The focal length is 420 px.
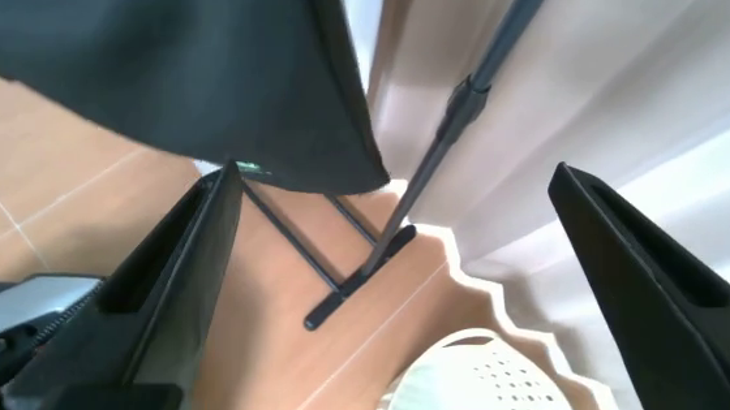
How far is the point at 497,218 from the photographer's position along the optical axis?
0.950m

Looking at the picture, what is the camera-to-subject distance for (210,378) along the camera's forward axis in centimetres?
98.6

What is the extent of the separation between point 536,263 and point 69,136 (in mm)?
1265

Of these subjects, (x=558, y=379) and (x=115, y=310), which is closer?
(x=115, y=310)

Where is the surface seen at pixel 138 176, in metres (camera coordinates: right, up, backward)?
(-0.618, 0.079, -1.147)

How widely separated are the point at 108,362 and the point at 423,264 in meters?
1.129

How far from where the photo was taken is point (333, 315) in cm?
108.5

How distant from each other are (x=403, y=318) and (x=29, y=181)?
1.044 m

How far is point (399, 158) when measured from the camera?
43.38 inches

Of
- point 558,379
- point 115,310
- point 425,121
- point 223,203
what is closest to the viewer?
point 115,310

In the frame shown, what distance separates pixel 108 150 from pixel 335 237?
0.676 metres

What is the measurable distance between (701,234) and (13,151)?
59.56 inches

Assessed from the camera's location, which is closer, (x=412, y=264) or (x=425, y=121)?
(x=425, y=121)

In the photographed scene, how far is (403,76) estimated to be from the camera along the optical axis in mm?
799

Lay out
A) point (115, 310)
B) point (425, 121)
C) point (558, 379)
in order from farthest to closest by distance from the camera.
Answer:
point (558, 379)
point (425, 121)
point (115, 310)

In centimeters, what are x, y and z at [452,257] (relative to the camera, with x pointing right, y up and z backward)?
(24.9, -14.6, -119.7)

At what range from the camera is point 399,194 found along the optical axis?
1240 mm

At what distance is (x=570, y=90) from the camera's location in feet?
2.069

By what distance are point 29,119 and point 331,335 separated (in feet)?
3.370

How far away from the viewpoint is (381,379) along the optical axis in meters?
1.046

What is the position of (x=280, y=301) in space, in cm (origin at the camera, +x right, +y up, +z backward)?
(-21.4, -24.5, -108.0)

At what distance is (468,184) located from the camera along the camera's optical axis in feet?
3.096

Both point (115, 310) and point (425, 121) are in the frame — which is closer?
point (115, 310)
